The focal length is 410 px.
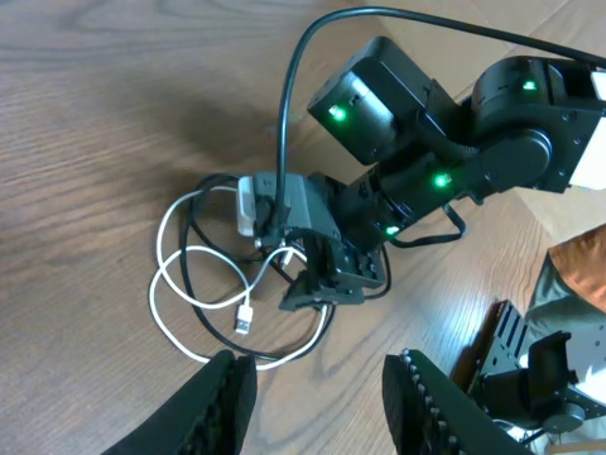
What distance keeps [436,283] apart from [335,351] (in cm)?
23.0

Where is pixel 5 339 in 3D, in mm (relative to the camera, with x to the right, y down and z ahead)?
(-217, 82, 306)

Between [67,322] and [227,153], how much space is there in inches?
10.08

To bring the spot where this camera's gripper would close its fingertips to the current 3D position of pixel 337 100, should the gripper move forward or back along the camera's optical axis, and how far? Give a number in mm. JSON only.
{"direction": "forward", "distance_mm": 166}

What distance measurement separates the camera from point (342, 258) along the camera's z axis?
12.77 inches

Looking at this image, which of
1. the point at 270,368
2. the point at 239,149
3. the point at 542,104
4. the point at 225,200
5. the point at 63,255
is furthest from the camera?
the point at 239,149

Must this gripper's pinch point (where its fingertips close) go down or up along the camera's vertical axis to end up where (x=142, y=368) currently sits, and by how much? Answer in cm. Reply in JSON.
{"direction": "down", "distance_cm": 8.3}

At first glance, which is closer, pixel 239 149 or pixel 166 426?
pixel 166 426

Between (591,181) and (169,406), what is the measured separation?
27.6 cm

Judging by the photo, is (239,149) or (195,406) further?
(239,149)

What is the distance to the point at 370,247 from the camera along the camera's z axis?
13.23 inches

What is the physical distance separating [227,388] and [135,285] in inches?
12.37

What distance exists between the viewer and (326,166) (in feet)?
1.945

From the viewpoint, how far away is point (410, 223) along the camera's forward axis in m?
0.312

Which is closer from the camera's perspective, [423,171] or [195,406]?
[195,406]

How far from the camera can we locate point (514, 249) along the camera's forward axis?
2.604 ft

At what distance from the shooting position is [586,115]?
221mm

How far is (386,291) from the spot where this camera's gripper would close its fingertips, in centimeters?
46.0

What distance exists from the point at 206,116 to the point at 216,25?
0.601 feet

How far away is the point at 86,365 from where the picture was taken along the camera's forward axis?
1.066 ft

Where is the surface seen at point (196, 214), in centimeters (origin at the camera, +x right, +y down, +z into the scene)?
(-11.2, -1.4, 43.9)

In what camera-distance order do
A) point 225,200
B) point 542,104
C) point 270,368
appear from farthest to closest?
1. point 225,200
2. point 270,368
3. point 542,104

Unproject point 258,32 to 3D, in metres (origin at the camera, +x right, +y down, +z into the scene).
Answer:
(-0.070, -0.309, 0.651)

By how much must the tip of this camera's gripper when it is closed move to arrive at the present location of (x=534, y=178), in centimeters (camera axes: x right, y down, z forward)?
(13.8, -6.4, 14.8)

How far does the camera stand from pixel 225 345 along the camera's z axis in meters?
0.392

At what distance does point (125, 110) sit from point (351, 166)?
320 mm

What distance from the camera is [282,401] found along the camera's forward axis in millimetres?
397
